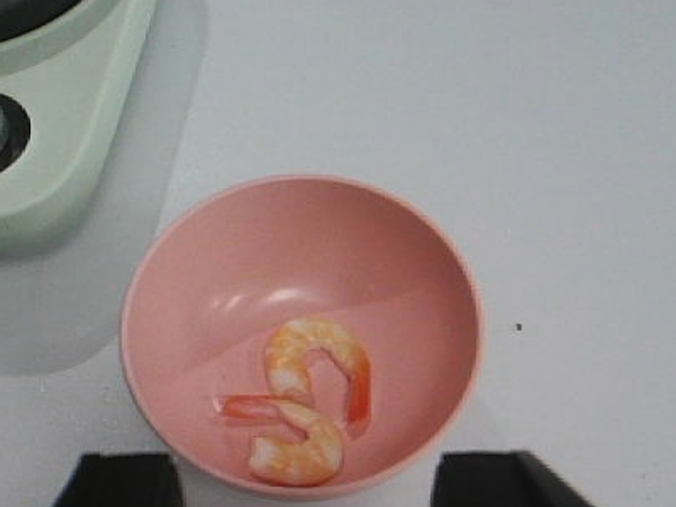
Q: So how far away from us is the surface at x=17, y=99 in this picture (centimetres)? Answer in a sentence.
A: In this image, the depth of the surface at x=17, y=99 is roughly 36.3 centimetres.
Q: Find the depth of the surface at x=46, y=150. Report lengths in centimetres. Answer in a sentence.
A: The z-distance from the camera to the surface at x=46, y=150 is 34.8 centimetres.
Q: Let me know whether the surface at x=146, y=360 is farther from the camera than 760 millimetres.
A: no
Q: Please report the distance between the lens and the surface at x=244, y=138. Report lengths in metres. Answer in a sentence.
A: The distance from the camera to the surface at x=244, y=138 is 0.432 metres.
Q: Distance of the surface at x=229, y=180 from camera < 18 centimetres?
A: no
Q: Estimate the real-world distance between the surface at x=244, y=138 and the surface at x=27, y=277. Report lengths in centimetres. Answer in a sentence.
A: In the real scene, the surface at x=244, y=138 and the surface at x=27, y=277 are separated by 12.9 centimetres, point to point.
